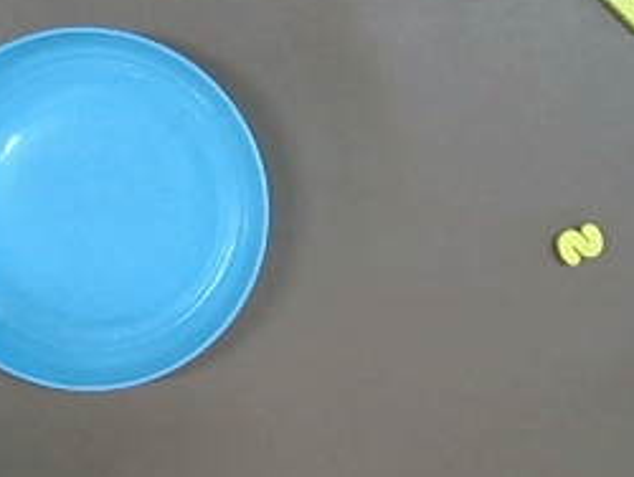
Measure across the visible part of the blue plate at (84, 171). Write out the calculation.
Physical size ~ 19.7 cm
Edges: (86, 29), (86, 389)
Apparent size = 389 - 29 = 360 px
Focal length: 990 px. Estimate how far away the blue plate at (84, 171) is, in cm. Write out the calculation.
Depth = focal length * physical size / apparent size = 990 * 19.7 / 360 = 54.2 cm
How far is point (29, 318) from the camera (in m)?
0.552
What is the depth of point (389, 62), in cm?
54.9
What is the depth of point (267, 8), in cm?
54.7
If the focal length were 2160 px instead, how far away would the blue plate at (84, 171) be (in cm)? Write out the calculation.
Depth = focal length * physical size / apparent size = 2160 * 19.7 / 360 = 118.2 cm
